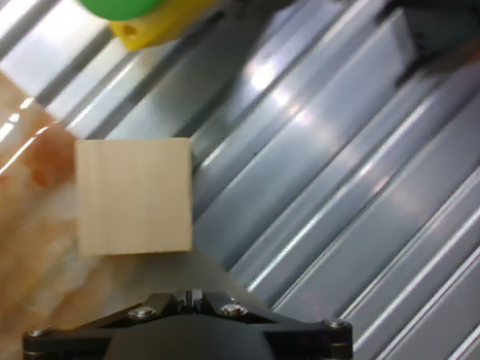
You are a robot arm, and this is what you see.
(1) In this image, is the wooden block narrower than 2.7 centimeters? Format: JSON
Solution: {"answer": false}
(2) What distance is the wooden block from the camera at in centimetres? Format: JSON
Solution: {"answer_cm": 24.0}
